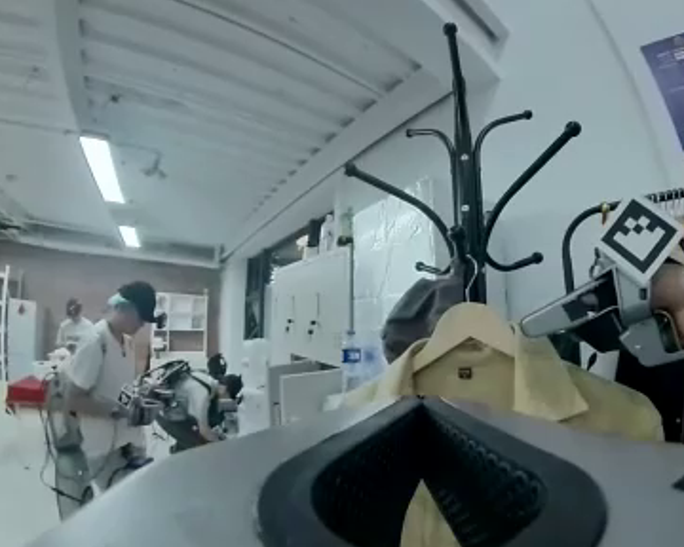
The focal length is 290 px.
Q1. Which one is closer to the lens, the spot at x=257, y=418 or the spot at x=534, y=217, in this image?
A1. the spot at x=534, y=217

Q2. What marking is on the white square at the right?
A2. It has a black-and-white blocky pattern, like a fiducial tag.

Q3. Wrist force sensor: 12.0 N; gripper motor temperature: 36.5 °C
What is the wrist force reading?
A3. 12.0 N

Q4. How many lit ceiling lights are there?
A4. There are two lit ceiling lights.

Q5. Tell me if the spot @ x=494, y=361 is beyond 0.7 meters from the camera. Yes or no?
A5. no

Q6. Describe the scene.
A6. A yellow shirt on a wooden hanger hangs from a black coat rack in a white-walled indoor space. On the left, people are working with equipment, and white cabinets stand along the wall behind. Part of a dark gripper fills the bottom of the view.

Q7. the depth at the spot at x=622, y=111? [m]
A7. about 0.58 meters

